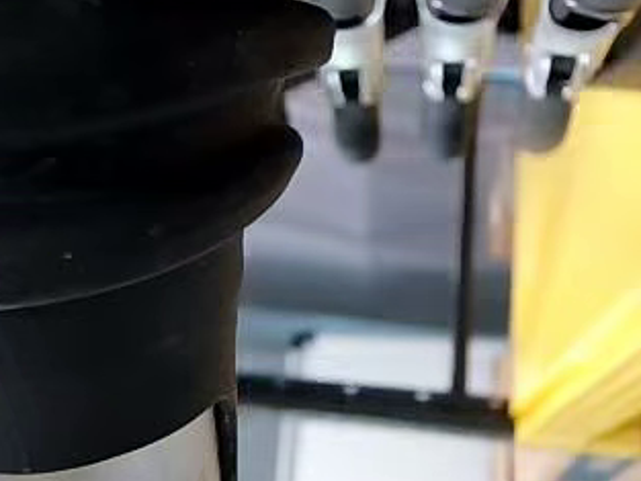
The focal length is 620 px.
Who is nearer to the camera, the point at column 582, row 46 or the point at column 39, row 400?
the point at column 39, row 400
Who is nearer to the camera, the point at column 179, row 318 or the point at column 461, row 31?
the point at column 179, row 318
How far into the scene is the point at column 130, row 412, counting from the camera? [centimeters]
7.6 centimetres
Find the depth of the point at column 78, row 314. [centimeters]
6.8 centimetres
